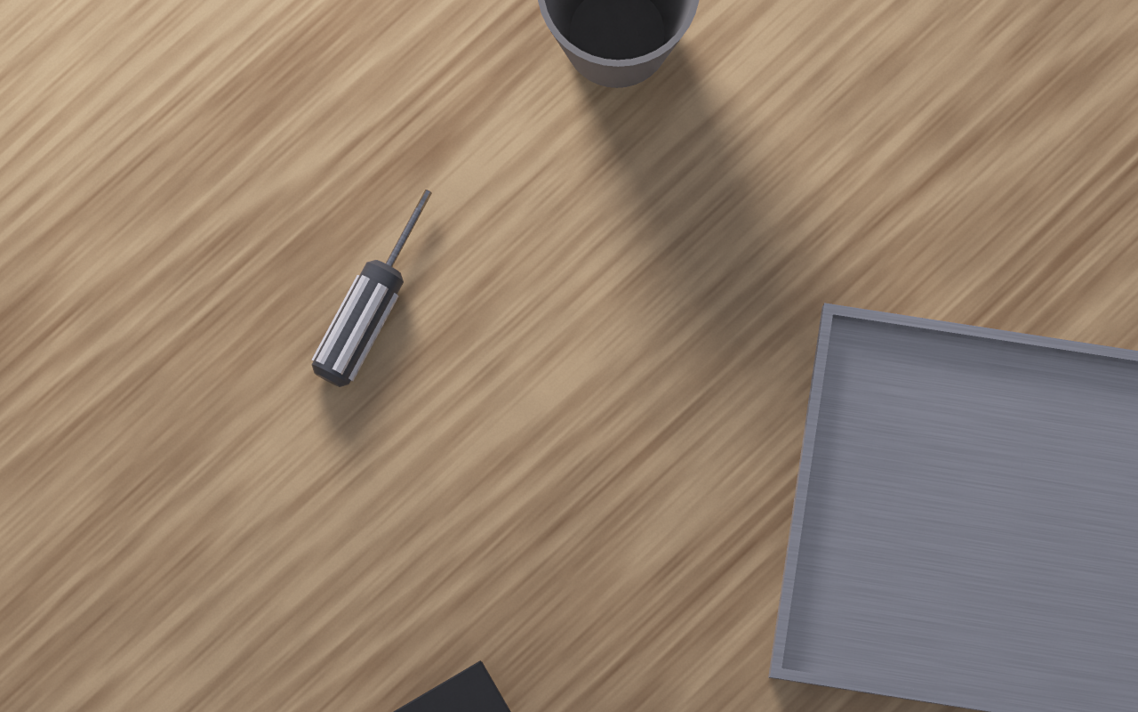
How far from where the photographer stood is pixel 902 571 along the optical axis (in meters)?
1.269

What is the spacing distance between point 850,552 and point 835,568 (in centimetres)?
1.0

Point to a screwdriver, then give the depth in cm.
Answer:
[363,313], 127.0 cm

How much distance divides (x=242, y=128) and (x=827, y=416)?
30.9cm

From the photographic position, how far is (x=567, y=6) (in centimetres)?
129.0

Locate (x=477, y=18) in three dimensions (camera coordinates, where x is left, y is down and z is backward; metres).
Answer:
(0.044, -0.161, -1.311)

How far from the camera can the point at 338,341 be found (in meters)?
1.269

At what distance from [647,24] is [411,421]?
0.220 meters

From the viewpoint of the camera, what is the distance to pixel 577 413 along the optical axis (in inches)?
50.54

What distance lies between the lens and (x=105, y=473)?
128.2cm

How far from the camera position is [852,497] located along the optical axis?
1274 millimetres

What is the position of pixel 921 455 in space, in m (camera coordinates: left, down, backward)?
(-0.164, 0.046, -1.276)

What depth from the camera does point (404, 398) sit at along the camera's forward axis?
1285 mm

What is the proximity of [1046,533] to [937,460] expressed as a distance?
6.0cm

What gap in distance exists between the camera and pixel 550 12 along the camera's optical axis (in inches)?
48.83
